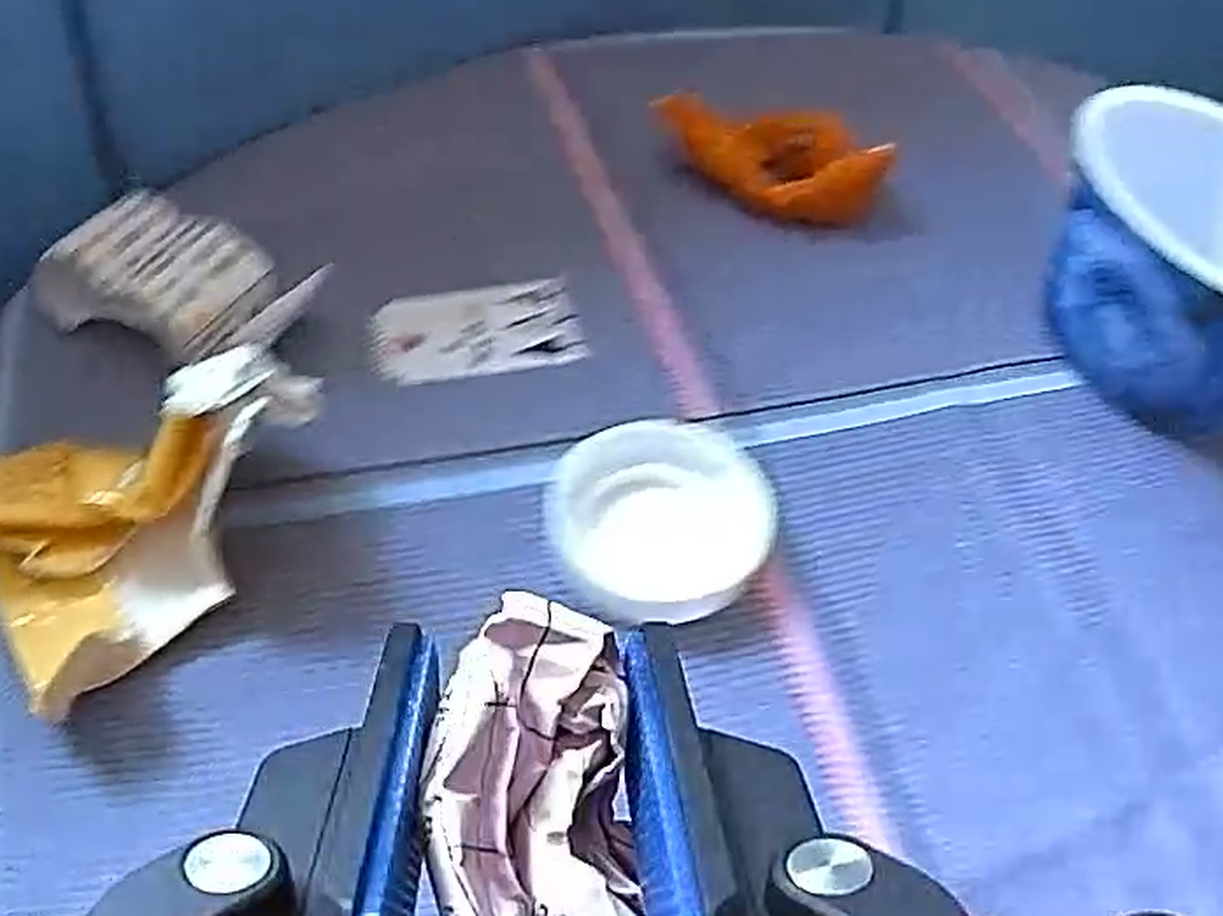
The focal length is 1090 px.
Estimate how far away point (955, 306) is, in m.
0.254
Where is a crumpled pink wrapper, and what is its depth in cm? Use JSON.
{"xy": [544, 862], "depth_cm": 9.6}
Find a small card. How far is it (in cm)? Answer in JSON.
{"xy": [478, 330], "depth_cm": 24.1}
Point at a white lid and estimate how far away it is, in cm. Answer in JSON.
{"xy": [662, 511], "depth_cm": 20.5}
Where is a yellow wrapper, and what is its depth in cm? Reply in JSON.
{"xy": [88, 546], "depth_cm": 18.7}
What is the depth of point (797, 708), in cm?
18.3
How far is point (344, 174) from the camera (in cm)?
27.6
